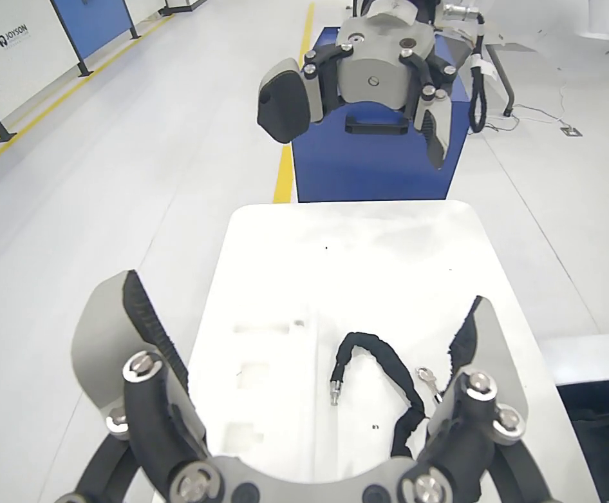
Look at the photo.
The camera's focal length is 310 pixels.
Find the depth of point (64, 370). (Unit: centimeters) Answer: 117.6 centimeters
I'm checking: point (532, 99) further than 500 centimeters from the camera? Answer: No
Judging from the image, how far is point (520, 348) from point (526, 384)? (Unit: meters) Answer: 0.064 meters
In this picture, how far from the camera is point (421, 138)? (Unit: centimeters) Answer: 71.5 centimeters
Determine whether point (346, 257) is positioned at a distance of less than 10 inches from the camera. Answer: No
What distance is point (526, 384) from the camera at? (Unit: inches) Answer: 17.5 inches
